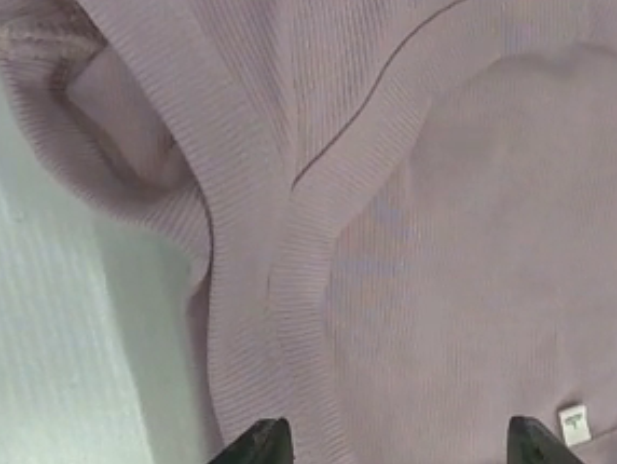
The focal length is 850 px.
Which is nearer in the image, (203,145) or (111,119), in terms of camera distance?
(203,145)

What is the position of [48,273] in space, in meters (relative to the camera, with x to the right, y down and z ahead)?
(-0.070, 0.012, 0.235)

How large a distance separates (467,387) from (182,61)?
5.87 inches

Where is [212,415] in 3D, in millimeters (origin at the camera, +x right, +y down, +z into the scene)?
(-28, 55, 251)

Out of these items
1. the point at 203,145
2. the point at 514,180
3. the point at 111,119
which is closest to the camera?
the point at 203,145

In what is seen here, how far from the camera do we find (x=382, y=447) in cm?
27.3

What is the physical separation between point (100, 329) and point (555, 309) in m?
0.159

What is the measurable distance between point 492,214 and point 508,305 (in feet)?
0.107

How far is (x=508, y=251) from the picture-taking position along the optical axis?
290 mm

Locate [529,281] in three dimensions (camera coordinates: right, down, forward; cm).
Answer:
(7.9, 1.7, 29.4)

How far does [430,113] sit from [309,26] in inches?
2.06

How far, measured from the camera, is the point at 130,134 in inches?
9.00

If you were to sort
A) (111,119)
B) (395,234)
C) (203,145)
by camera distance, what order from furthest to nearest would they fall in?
(395,234) > (111,119) > (203,145)

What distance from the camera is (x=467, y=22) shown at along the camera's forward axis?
0.788ft

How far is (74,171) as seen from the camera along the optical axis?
0.695ft

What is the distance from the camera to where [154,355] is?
24.6 cm

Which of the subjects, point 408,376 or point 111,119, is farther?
point 408,376

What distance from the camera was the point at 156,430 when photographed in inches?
9.73

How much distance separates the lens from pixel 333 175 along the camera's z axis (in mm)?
233

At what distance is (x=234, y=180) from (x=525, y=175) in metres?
0.122

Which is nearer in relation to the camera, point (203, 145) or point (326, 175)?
point (203, 145)

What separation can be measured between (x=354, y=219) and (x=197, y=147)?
0.062 m

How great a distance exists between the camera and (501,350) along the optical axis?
0.953 feet
